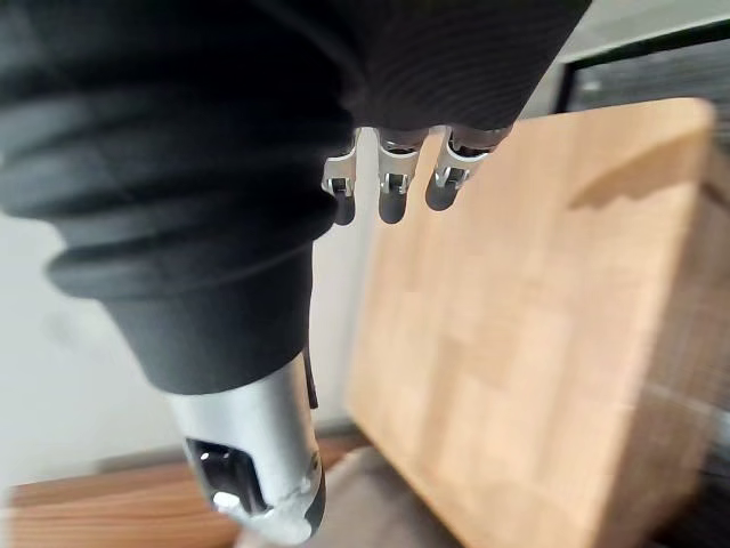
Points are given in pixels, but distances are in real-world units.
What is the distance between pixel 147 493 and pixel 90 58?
61.2 cm

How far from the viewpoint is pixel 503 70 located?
0.07 m

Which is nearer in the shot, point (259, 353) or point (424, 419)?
point (259, 353)

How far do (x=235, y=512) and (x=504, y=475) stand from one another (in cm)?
35.7

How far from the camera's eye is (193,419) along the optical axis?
0.235 ft

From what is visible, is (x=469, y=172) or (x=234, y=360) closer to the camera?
(x=234, y=360)

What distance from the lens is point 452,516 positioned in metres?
0.42

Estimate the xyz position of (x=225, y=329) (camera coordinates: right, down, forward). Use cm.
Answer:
(-2.3, 0.7, 6.0)

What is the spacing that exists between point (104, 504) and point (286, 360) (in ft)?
1.90

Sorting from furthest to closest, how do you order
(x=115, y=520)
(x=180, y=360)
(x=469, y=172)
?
(x=115, y=520), (x=469, y=172), (x=180, y=360)

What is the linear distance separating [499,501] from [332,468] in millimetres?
309

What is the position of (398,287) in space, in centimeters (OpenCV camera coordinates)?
(6.8, 0.0, 54.4)

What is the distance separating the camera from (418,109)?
77 mm

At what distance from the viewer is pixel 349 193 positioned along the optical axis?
6.00 inches

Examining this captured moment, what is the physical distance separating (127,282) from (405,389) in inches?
19.68

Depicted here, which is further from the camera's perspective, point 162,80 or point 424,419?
point 424,419

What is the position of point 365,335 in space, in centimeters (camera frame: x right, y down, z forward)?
(1.8, 8.6, 62.0)

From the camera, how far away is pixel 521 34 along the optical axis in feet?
0.20

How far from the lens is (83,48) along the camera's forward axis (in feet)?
0.12

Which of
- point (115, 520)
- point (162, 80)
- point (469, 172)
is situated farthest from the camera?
point (115, 520)

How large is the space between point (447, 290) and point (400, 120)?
387mm

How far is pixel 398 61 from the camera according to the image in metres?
0.06

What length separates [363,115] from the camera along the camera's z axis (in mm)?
76
